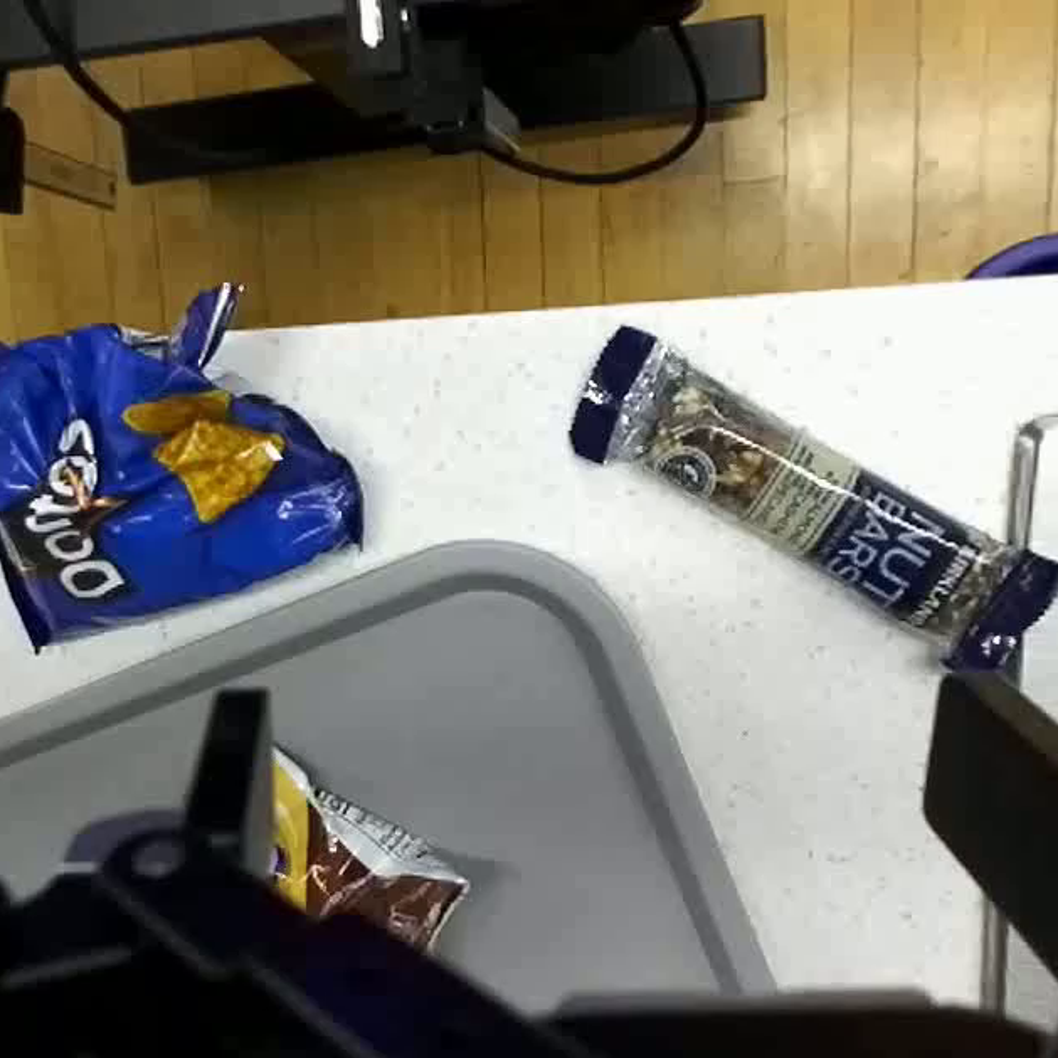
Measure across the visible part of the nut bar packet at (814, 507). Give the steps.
Actual span ≈ 16.1 cm
Opposite edges: (587, 380), (1029, 628)
Span in the image = sqrt((1029 - 587)^2 + (628 - 380)^2) = 507 px
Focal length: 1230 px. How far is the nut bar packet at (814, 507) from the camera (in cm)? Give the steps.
Distance from the camera = focal length * actual span / span in the image = 1230 * 16.1 / 507 = 39.1 cm
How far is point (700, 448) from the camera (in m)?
0.40
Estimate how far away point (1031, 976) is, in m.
0.43
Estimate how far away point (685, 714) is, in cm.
43.5
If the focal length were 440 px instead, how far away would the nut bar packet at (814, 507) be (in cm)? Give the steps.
Distance from the camera = focal length * actual span / span in the image = 440 * 16.1 / 507 = 14.0 cm
